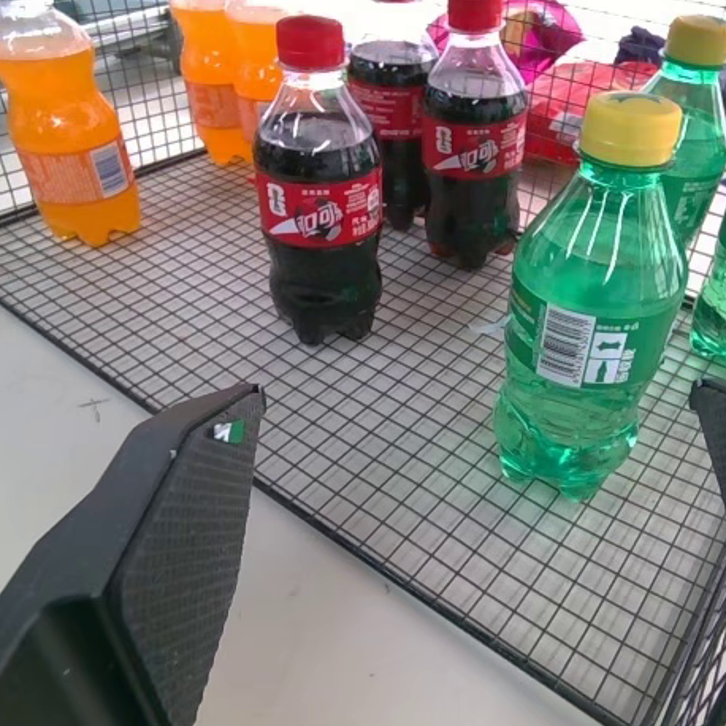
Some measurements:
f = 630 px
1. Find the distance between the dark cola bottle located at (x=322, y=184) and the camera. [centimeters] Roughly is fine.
Roughly 29cm from the viewpoint.
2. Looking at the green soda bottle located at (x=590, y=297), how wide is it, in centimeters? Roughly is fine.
I'd estimate 6cm.
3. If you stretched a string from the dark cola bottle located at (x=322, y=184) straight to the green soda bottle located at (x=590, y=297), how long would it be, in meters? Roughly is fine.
Somewhere around 0.14m.
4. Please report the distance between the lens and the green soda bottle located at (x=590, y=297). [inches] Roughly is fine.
About 8in.
